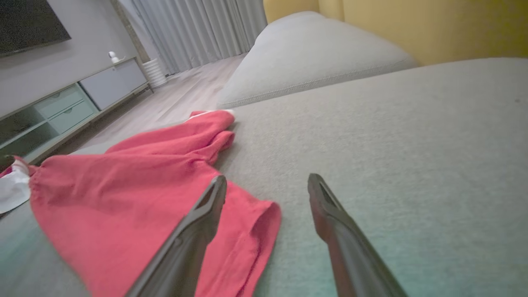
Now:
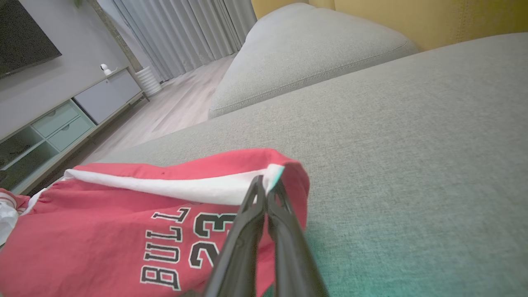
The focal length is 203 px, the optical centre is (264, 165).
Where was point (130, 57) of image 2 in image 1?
[139, 48]
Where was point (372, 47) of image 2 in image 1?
[375, 59]
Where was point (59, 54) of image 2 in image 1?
[69, 38]
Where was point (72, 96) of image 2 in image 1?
[78, 80]
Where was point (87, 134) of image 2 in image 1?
[89, 119]
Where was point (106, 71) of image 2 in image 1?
[114, 59]
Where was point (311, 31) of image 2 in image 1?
[320, 39]
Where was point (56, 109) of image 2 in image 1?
[61, 91]
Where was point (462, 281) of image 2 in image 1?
[427, 237]
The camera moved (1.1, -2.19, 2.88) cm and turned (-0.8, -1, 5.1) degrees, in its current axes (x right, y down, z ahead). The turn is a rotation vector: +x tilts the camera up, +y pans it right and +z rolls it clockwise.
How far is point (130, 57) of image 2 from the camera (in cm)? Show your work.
Same point in image 1: (139, 48)
Lens distortion: small
Corrected for the turn = (139, 48) rotated by (0.8, 1, -5.1) degrees = (133, 57)
Disparity in x = 133 - 130 = 3 px, too small to triangulate
Depth by eye ≈ 283.2 cm
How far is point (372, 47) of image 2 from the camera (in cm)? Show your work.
Same point in image 1: (375, 59)
Lens distortion: small
Corrected for the turn = (375, 59) rotated by (0.8, 1, -5.1) degrees = (370, 45)
Disparity in x = 370 - 372 = -2 px, too small to triangulate
Depth by eye ≈ 45.3 cm
